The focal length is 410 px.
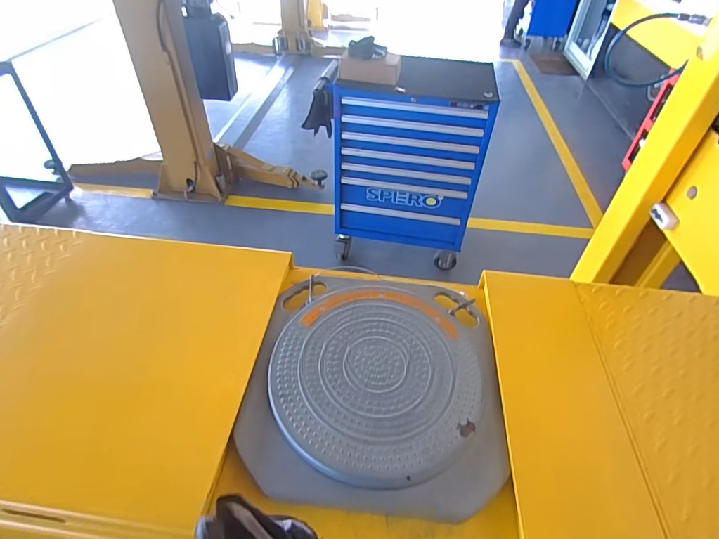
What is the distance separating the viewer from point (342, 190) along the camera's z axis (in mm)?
2057

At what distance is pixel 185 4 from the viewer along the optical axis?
6.953 feet

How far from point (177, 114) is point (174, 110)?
2.8cm

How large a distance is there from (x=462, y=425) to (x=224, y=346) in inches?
15.47

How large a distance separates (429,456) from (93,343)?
1.772ft

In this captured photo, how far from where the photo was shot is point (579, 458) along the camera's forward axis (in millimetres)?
616

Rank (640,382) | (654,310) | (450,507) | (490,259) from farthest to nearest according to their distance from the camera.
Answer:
1. (490,259)
2. (654,310)
3. (640,382)
4. (450,507)

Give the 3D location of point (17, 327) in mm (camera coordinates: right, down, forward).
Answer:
(-585, 99, 692)

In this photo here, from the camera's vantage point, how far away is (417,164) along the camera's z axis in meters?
1.933

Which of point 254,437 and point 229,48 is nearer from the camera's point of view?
point 254,437

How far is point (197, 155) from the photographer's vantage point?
2683 mm

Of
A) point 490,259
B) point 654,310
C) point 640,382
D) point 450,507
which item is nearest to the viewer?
point 450,507

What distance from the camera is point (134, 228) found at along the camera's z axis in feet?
8.279

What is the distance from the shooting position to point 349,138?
188.7 centimetres

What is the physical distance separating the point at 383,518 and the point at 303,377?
0.220 m

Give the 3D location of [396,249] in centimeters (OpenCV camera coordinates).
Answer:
(21.2, -12.3, 239.3)

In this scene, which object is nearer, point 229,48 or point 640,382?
point 640,382

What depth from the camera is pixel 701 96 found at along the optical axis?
102.4 centimetres

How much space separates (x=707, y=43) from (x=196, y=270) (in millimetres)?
1317

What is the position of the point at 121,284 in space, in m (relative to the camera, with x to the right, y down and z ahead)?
(-0.445, 0.027, 0.755)

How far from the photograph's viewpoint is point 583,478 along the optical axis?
1.968 feet

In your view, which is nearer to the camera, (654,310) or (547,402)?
(547,402)

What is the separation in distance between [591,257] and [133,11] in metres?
2.544
